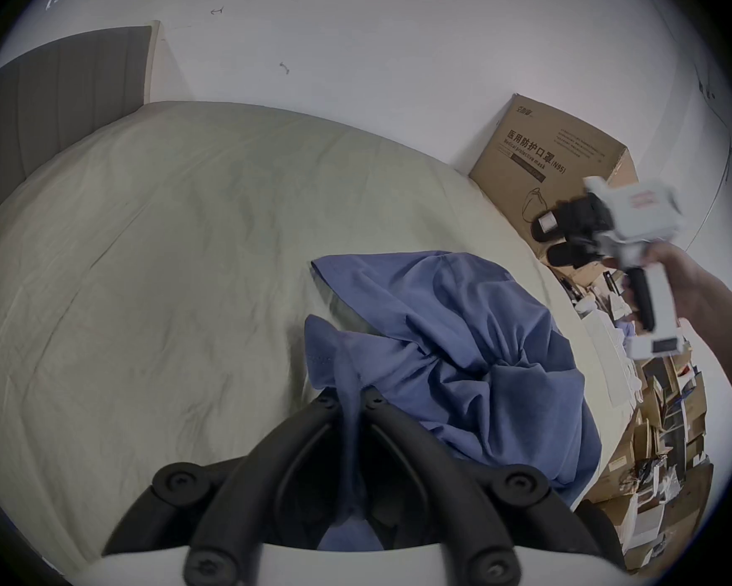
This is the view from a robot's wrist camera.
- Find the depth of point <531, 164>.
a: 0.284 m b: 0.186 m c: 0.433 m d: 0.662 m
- d
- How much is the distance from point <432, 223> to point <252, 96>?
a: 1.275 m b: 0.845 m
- b
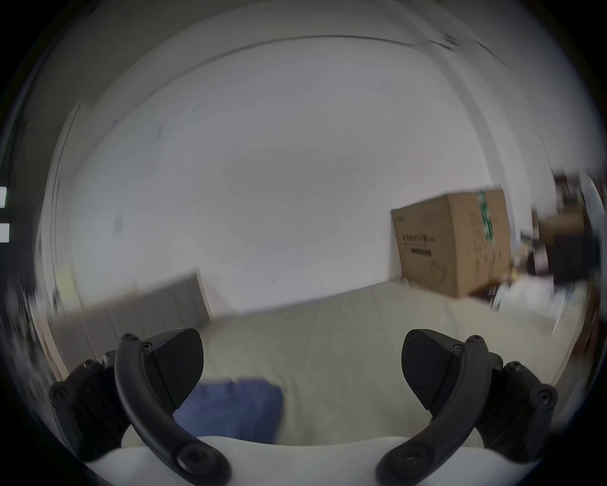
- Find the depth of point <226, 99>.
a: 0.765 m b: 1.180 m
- b
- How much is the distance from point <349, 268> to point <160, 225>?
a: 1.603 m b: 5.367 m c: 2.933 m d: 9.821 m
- a
